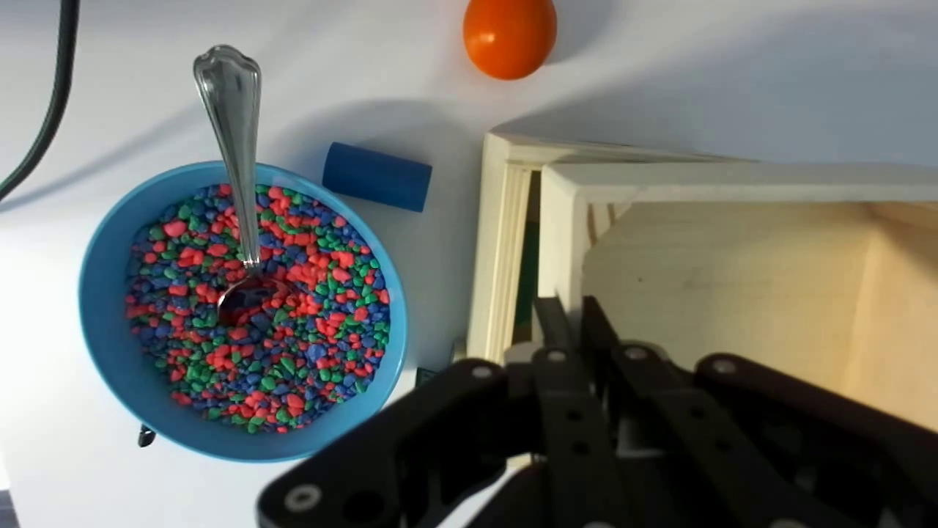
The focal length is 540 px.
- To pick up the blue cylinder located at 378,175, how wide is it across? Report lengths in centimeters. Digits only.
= 2.9
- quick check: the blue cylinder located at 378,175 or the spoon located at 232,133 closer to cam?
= spoon
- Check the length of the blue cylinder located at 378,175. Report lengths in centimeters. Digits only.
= 6.0
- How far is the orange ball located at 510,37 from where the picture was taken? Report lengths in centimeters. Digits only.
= 28.1
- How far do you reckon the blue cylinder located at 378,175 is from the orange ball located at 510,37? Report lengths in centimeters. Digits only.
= 10.4
